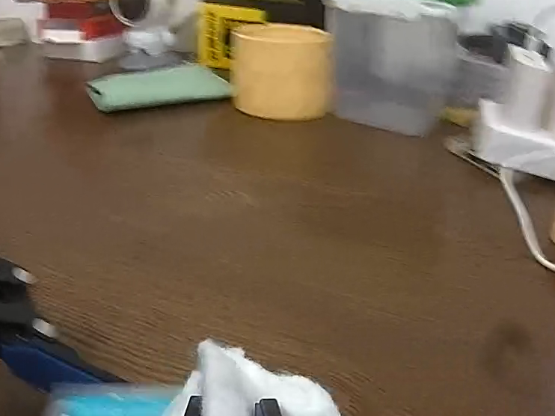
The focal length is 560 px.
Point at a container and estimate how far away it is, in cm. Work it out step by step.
Pixel: (280, 78)
Edge pixels: (231, 72), (333, 72)
Size in the image = 333 - 231 = 102 px
Physical size ≈ 10.2 cm
Depth = focal length · physical size / size in the image = 560 · 10.2 / 102 = 56.0 cm
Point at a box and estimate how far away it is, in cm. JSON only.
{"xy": [227, 4], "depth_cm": 64.6}
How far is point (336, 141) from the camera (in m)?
0.487
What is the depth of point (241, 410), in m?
0.129
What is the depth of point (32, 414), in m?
0.232
